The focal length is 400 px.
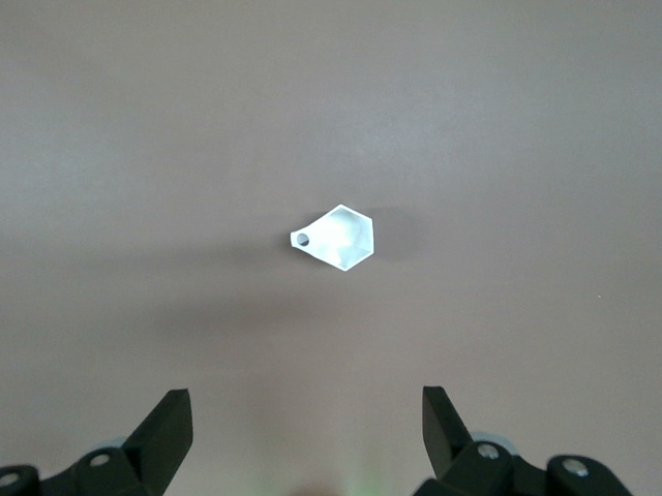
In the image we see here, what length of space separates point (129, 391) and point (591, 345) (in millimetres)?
759

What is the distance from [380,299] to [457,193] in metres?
0.200

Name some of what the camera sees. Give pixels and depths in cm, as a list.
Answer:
- cup (336,237): 60.4 cm

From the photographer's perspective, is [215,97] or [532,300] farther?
[532,300]

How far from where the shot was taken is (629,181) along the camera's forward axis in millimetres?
592

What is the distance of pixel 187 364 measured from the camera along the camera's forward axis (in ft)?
2.145

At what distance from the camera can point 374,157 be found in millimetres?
594

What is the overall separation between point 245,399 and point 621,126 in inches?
28.15

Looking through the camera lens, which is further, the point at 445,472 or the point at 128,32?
the point at 128,32

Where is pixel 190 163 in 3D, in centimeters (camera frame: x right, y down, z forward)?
(-21.5, -12.9, 60.1)

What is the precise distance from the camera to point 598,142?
583 millimetres

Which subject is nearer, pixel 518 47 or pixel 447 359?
pixel 518 47

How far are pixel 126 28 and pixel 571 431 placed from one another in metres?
0.938

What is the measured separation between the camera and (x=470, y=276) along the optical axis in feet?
2.040

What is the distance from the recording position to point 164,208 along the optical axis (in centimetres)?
61.3

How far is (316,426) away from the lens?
26.33 inches

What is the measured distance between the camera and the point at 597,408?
656 millimetres

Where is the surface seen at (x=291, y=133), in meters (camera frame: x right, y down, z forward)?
(-0.063, -0.171, 0.590)
